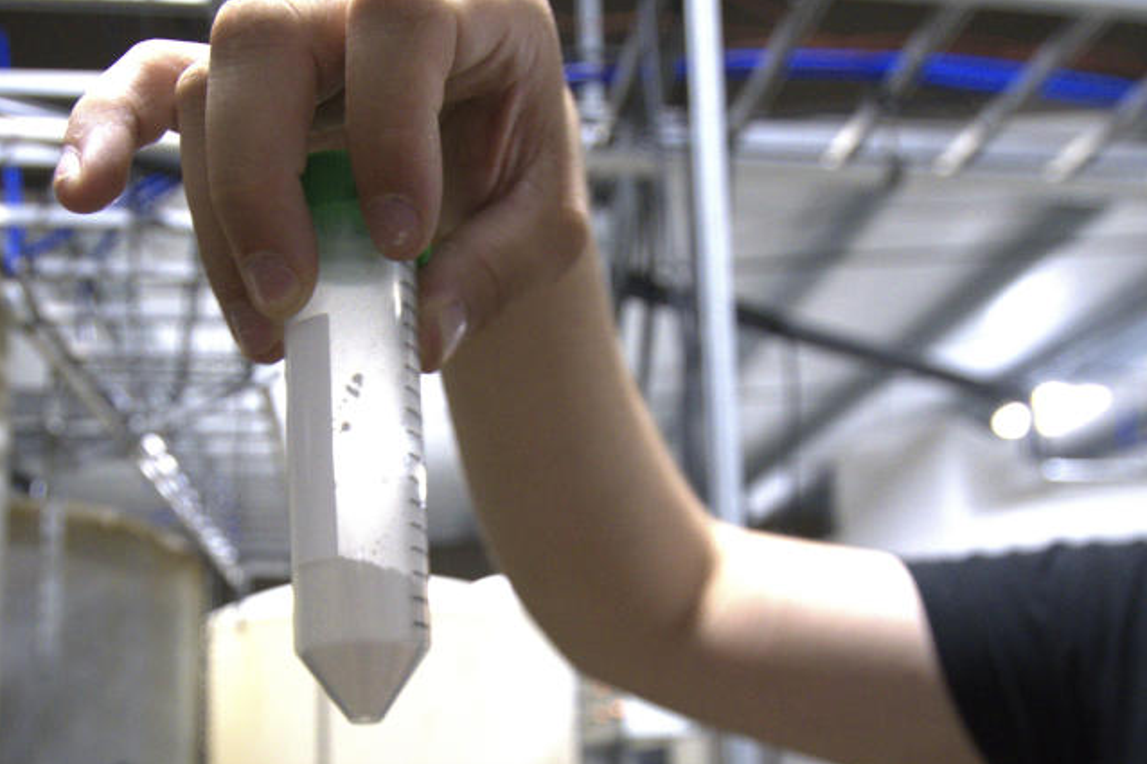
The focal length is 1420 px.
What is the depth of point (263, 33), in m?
0.29
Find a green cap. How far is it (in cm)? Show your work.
Location: (338, 196)
Edges: (304, 162), (419, 268)
Apparent span = √((419 - 304)² + (268 - 162)²) = 156 px
Real span ≈ 3.3 cm
Distance = focal length · real span / apparent span = 1420 · 3.3 / 156 = 30.0 cm
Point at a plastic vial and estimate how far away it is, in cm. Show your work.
Location: (356, 459)
Edges: (340, 151), (367, 718)
Apparent span = √((367 - 340)² + (718 - 151)²) = 568 px
Real span ≈ 11.1 cm
Distance = focal length · real span / apparent span = 1420 · 11.1 / 568 = 27.8 cm
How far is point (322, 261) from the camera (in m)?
0.29
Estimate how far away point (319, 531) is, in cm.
27.2
